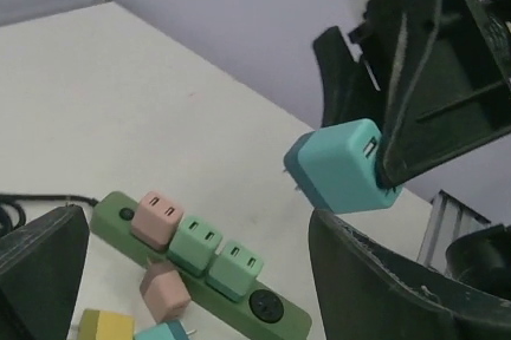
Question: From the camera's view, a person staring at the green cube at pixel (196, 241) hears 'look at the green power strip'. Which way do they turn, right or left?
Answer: Right

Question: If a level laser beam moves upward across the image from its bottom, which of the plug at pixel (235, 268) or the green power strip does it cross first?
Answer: The green power strip

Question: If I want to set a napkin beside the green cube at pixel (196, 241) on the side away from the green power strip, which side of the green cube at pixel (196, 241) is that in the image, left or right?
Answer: Left

